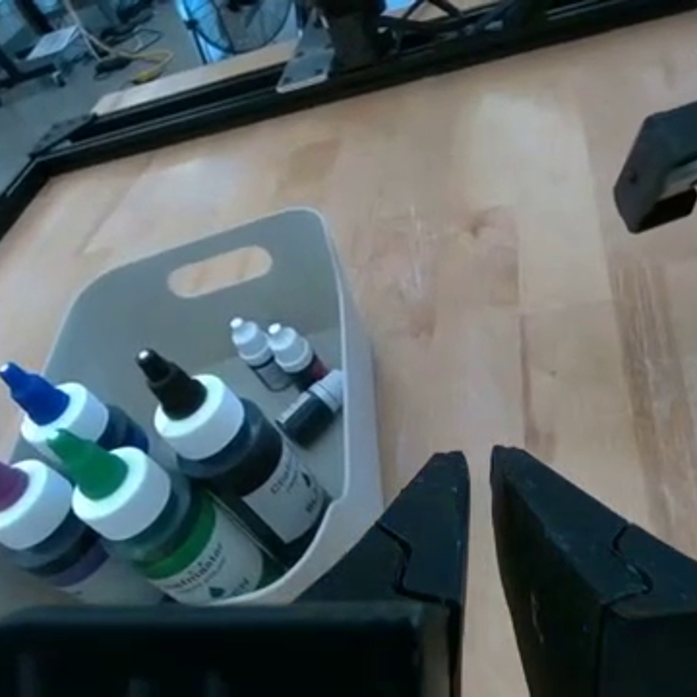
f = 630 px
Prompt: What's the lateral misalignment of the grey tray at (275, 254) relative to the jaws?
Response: Left by 8.2 cm.

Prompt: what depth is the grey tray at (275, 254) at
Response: 32.5 cm.

